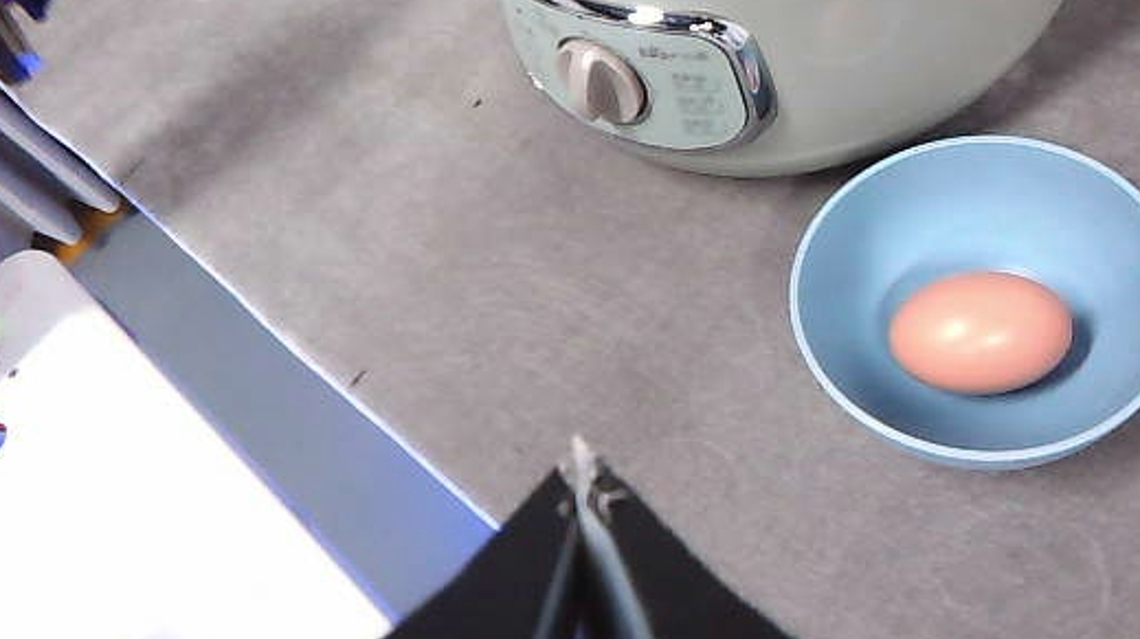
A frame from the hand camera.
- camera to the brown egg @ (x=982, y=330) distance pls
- About 338 millimeters.
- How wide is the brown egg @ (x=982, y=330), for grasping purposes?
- I'd say 42 millimeters.
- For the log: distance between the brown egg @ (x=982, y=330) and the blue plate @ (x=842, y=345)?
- Estimated: 47 millimeters.
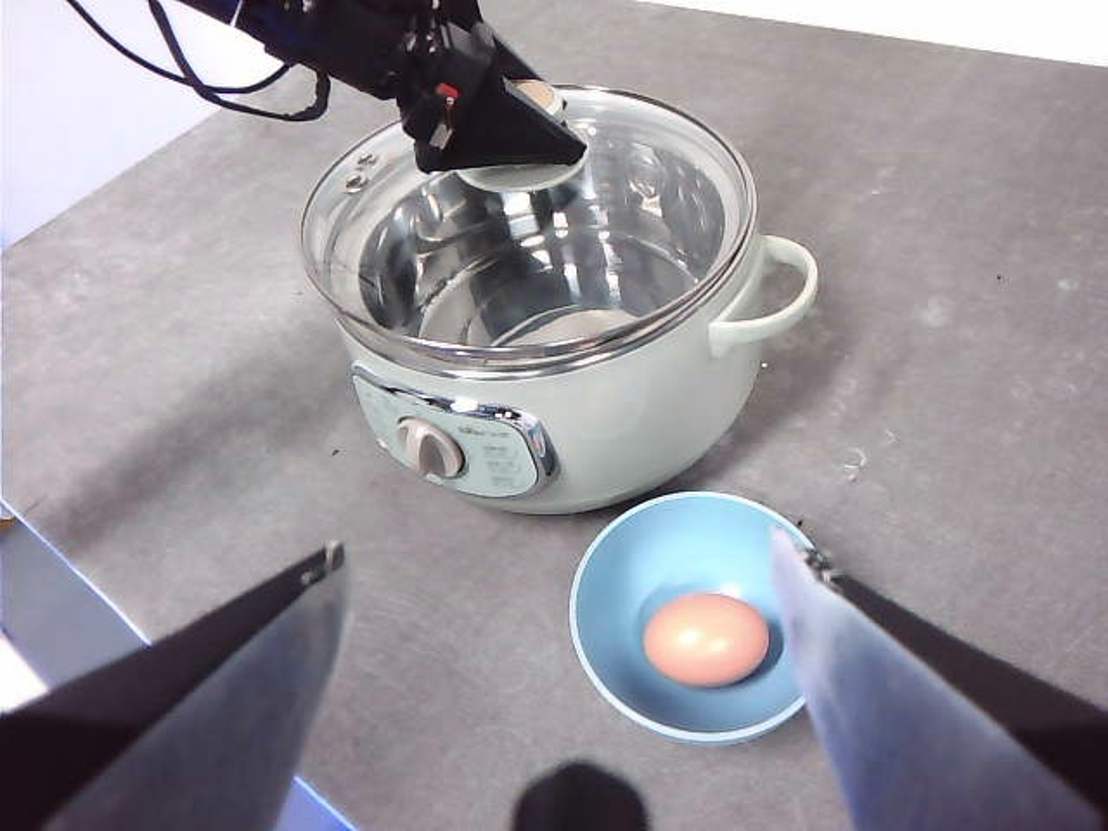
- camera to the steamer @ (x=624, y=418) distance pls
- About 378 millimeters.
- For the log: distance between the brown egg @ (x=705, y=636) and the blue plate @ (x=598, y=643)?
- Estimated: 50 millimeters.
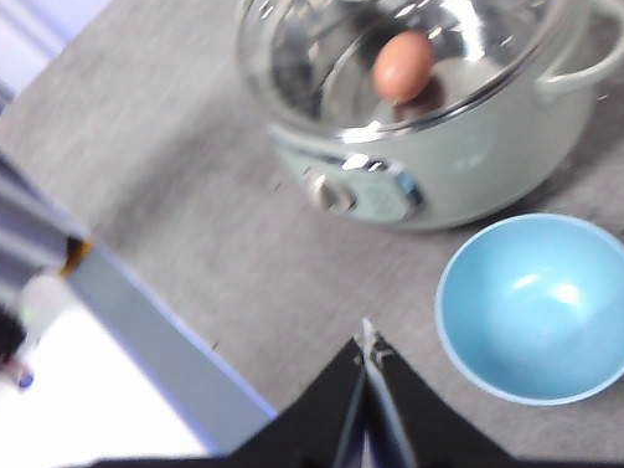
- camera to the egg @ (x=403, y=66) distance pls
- About 417 millimeters.
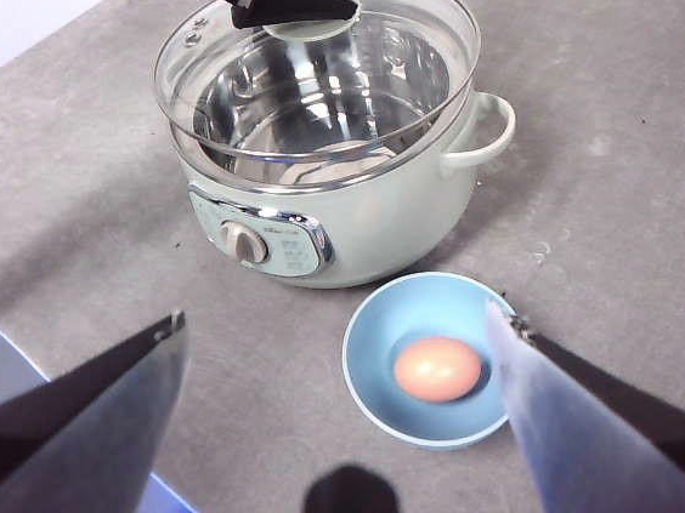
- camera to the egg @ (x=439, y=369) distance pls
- About 366 millimeters.
